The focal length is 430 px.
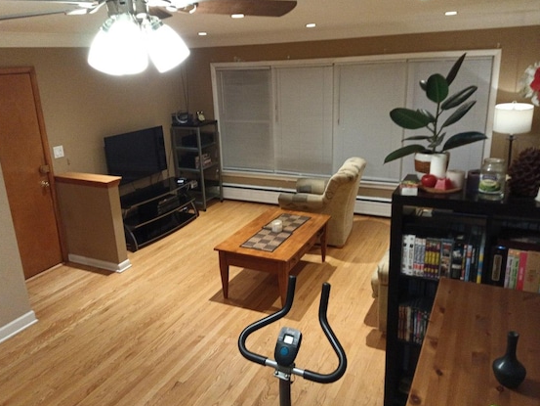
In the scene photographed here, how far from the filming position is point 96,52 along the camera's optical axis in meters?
1.28

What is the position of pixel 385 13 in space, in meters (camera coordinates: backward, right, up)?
(-3.79, 1.01, 1.67)

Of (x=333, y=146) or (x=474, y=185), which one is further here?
(x=333, y=146)

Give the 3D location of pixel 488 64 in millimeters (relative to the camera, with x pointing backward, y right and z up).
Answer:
(-4557, 2291, 1455)

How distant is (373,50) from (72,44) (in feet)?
10.9

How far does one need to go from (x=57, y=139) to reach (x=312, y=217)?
272 centimetres

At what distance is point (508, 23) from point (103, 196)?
4346 mm

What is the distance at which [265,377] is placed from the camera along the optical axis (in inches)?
110

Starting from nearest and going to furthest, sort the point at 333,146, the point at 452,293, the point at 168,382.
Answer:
the point at 452,293
the point at 168,382
the point at 333,146

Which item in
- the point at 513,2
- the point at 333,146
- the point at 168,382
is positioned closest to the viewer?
the point at 168,382

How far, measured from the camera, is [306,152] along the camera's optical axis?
581 centimetres

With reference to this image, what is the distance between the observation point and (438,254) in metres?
2.05

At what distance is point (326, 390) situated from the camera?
2677 mm

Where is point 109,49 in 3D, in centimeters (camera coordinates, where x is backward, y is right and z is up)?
(-125, -47, 45)

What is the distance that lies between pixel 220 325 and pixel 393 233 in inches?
72.0

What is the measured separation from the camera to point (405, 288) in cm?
227

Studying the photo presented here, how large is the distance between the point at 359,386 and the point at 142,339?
5.24 ft

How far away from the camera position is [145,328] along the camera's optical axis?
132 inches

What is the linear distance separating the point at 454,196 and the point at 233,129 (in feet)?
15.1

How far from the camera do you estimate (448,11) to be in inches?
155

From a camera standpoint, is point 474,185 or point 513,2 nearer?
point 474,185

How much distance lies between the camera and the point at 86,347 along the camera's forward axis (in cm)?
313

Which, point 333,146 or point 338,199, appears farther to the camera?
point 333,146
